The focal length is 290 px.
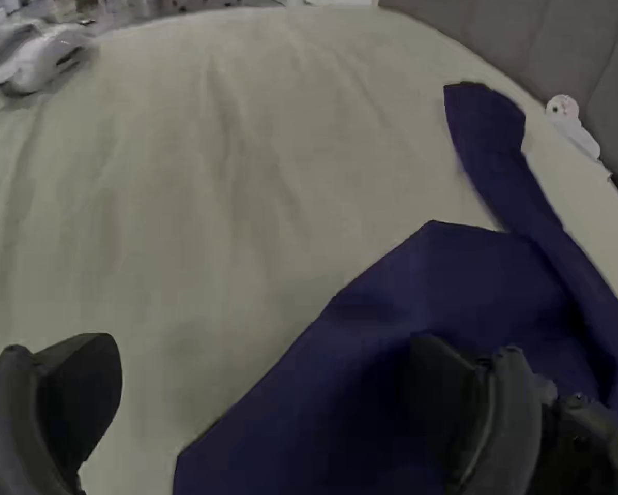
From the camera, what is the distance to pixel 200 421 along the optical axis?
127mm

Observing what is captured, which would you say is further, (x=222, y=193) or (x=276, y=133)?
(x=276, y=133)

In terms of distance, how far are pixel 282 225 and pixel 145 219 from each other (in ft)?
0.320

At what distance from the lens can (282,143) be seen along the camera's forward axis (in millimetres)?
243

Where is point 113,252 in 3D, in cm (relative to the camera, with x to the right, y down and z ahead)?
(-12.8, 0.7, 16.6)

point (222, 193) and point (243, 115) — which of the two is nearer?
point (222, 193)

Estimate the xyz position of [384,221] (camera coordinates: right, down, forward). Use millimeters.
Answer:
(55, -18, 211)

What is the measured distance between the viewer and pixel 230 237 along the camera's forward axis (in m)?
0.187

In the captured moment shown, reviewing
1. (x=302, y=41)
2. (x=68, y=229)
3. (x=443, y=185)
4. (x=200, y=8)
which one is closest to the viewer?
(x=68, y=229)

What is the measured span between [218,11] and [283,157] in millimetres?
540

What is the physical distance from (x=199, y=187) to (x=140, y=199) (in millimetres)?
46

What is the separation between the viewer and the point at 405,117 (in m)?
0.294

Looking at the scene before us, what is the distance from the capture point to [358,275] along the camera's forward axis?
184 millimetres

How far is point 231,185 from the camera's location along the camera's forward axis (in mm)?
210

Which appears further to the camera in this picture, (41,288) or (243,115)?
(243,115)

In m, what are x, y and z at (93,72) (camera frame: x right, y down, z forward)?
(-0.314, -0.255, 0.299)

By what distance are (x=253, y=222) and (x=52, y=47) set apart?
0.441m

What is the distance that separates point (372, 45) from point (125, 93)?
15.81 inches

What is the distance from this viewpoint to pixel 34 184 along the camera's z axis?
18.2 cm

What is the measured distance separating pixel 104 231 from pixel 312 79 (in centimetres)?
28.3

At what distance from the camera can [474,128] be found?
0.932ft

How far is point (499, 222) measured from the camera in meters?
0.227

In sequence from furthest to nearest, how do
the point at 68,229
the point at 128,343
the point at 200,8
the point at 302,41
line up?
the point at 200,8 > the point at 302,41 > the point at 68,229 > the point at 128,343
